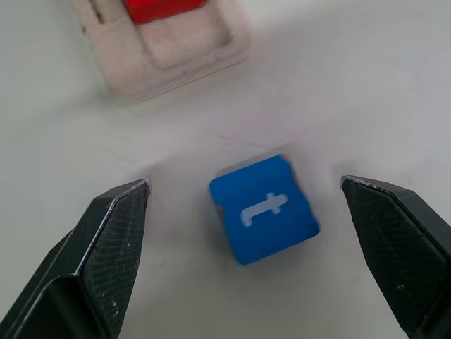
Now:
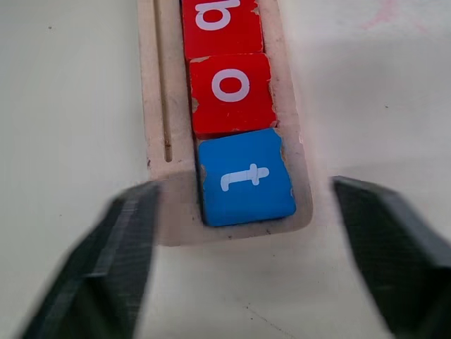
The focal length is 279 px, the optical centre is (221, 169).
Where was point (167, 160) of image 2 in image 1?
[102, 22]
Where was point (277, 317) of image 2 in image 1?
[250, 126]
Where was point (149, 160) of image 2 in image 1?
[83, 26]
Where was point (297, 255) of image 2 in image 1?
[249, 69]
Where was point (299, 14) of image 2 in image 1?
out of view
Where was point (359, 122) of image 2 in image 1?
out of view
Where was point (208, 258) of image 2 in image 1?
[171, 95]
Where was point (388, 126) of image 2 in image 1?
out of view
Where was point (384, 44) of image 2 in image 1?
out of view
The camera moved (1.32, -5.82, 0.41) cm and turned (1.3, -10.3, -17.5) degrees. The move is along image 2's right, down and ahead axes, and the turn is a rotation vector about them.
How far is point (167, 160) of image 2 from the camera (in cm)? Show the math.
In image 1: (102, 22)
Lens distortion: small
Corrected for the turn = (102, 22) rotated by (-1.3, 10.3, 17.5) degrees = (203, 16)
Parallax in y = 16 - 160 = -144 px
Pixels from centre = 16 - 169 = -153 px
Depth = (focal length * move down - pixels from centre * move ahead) / parallax = (279 * (-5.82) - (-153) * 0.41) / (-144) = (-1623.78 - (-62.73)) / (-144) = -1561.05 / (-144) = 10.8 cm
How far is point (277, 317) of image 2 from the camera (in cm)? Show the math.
In image 1: (250, 126)
Lens distortion: small
Corrected for the turn = (250, 126) rotated by (-1.3, 10.3, 17.5) degrees = (313, 150)
Parallax in y = 150 - 317 = -167 px
Pixels from centre = 150 - 169 = -19 px
Depth = (focal length * move down - pixels from centre * move ahead) / parallax = (279 * (-5.82) - (-19) * 0.41) / (-167) = (-1623.78 - (-7.79)) / (-167) = -1615.99 / (-167) = 9.7 cm
